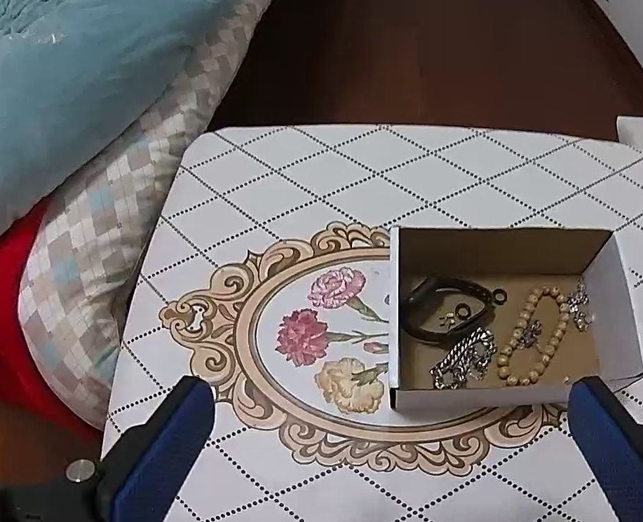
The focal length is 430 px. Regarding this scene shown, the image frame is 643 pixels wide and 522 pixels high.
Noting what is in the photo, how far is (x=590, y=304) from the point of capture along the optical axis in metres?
0.312

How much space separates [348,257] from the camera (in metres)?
0.376

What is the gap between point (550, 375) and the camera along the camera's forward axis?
0.294m

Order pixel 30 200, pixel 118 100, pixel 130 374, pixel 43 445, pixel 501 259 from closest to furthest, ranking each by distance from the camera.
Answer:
1. pixel 501 259
2. pixel 130 374
3. pixel 30 200
4. pixel 118 100
5. pixel 43 445

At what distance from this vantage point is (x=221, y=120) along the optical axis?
1.151 metres

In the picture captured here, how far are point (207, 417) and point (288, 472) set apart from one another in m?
0.216

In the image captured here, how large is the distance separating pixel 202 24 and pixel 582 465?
657 millimetres

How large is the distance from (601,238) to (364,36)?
124.6 cm

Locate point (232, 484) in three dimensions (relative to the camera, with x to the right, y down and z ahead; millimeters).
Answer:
(-73, 169, 293)

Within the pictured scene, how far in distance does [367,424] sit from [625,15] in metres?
1.557

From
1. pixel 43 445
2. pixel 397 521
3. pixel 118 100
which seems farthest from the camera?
pixel 43 445

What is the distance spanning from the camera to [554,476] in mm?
257

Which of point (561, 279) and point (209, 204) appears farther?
point (209, 204)

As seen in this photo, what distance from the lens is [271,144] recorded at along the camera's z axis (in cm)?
45.8

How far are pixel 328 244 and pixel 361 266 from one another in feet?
0.125

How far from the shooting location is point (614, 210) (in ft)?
1.178

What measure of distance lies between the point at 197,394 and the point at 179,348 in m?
0.269

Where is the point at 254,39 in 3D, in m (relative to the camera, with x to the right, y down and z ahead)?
(-0.259, -0.767, 1.356)

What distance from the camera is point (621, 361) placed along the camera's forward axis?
25.2cm

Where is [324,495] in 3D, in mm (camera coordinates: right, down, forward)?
(-3, 170, 282)

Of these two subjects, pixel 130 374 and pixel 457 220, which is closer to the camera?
pixel 130 374

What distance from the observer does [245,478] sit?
11.60 inches
